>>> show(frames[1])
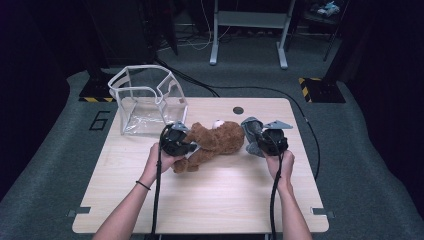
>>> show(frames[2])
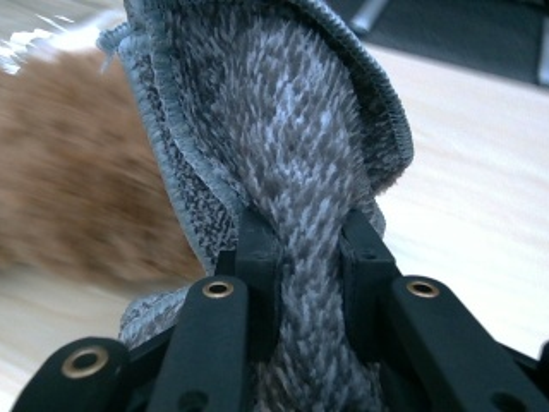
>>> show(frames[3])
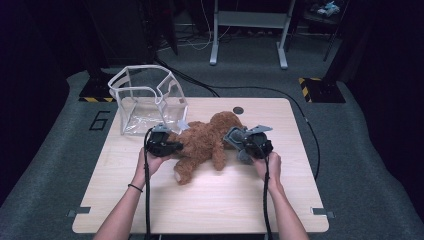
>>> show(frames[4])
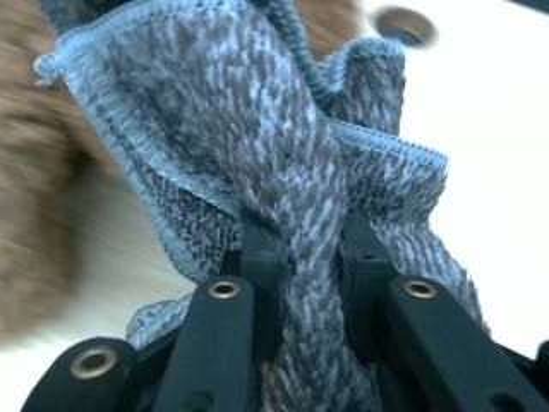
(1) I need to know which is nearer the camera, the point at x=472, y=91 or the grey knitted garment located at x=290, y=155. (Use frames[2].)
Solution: the grey knitted garment located at x=290, y=155
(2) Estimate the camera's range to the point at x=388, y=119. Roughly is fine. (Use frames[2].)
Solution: about 5 inches
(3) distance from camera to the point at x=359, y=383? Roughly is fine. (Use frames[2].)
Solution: about 3 inches
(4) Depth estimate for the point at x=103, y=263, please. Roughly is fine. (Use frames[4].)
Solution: about 7 inches
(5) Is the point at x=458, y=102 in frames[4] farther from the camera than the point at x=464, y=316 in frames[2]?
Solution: yes
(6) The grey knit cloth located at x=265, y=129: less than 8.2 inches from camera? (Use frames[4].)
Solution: yes
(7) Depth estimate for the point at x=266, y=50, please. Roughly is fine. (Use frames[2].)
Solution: about 4 inches
